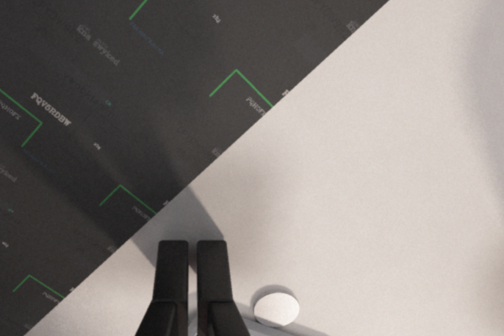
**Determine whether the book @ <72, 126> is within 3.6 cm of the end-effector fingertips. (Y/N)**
N

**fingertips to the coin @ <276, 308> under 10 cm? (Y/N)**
Y

